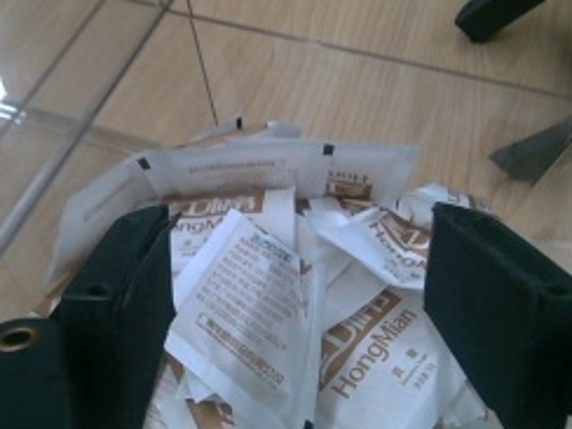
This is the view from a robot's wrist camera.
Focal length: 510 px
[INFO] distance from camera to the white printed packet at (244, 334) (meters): 0.146
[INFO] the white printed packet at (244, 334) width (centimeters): 4.1
